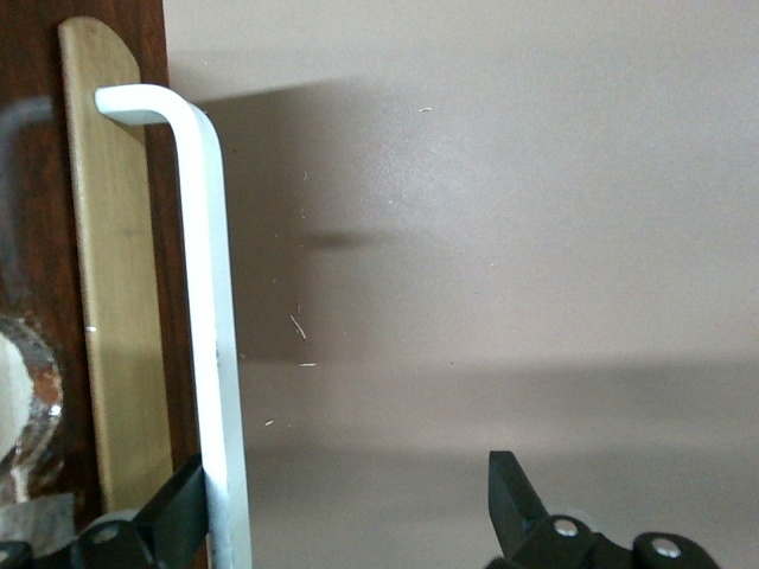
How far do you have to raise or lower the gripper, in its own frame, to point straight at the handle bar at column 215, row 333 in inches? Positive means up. 2.1
